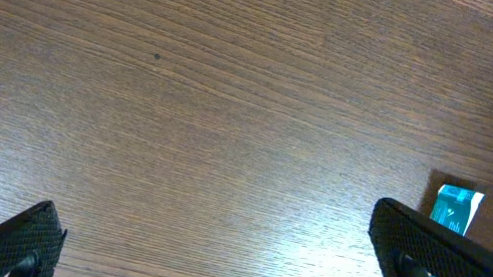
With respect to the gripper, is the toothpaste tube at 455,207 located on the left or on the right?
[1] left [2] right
2
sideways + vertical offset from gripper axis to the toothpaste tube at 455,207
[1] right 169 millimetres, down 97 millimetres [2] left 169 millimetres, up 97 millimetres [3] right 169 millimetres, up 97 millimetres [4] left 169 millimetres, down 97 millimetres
1
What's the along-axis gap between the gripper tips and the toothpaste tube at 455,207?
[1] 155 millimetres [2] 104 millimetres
2
